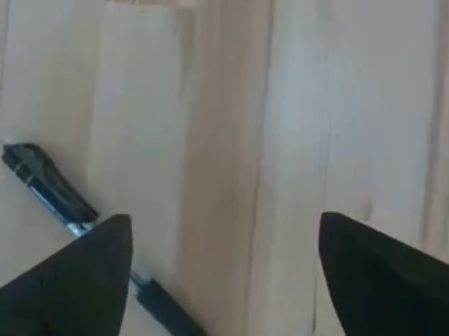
1. Which way in the onboard image, up or down, gets the tool pointing at the short black pen located at (x=173, y=317)?
Down, toward the short black pen located at (x=173, y=317).
2. Which side of the fingers is the short black pen located at (x=173, y=317) on, and how far over (centimeters)?
1.5 cm left, roughly.
